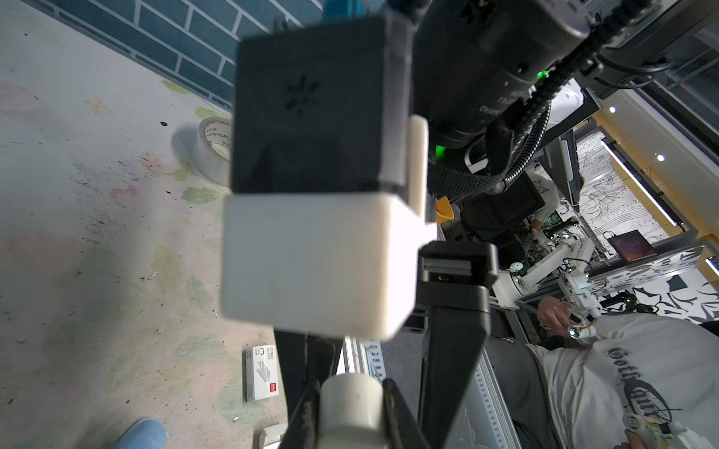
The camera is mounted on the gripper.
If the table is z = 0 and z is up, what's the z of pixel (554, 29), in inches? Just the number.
13.9
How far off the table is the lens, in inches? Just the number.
13.2
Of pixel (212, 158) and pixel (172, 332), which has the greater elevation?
pixel (212, 158)
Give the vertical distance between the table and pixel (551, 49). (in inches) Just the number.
13.9
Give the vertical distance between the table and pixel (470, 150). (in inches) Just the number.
12.4
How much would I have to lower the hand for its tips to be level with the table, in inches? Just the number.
9.9
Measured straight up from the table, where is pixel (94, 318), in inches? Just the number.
0.0
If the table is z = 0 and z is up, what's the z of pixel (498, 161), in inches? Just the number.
12.7
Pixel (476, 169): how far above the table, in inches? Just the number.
12.3
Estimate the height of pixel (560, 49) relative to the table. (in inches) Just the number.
13.9
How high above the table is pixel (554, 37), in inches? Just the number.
13.9
